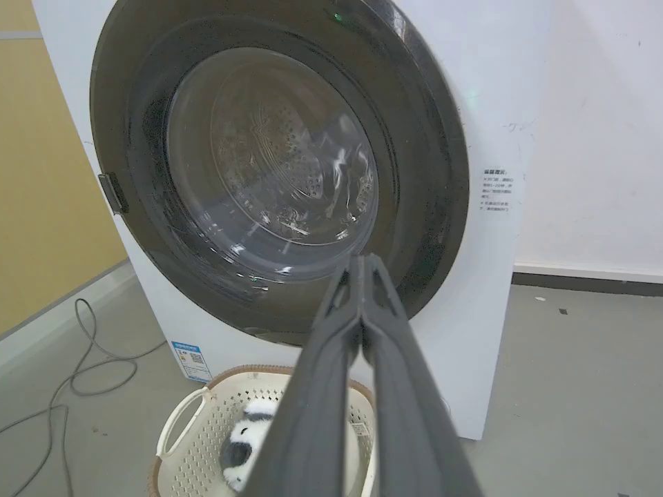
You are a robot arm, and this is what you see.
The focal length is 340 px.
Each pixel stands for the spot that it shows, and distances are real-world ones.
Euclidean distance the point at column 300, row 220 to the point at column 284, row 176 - 0.071 metres
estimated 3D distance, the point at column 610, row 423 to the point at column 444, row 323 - 0.435 metres
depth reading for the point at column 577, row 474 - 0.511 metres
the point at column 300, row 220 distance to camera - 0.521 metres
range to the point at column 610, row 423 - 0.572 metres
